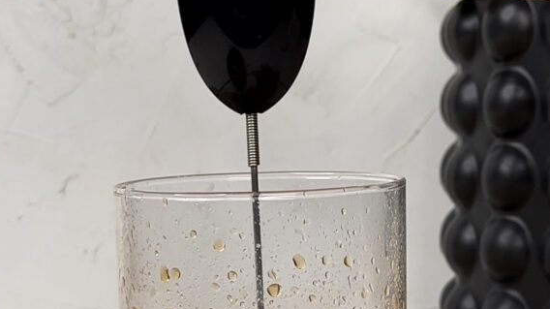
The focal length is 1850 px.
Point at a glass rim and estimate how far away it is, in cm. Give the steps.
Position in the image: (207, 195)
Edges: (113, 189), (403, 181)
Span in the image = sqrt((403 - 113)^2 + (189 - 181)^2) = 290 px
Physical span ≈ 8.1 cm
Depth = focal length * physical span / span in the image = 1850 * 8.1 / 290 = 51.7 cm
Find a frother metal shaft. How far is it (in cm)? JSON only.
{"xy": [257, 239], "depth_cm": 49.9}
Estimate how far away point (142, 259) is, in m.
0.513
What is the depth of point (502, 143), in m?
0.668
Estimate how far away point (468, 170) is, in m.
0.686
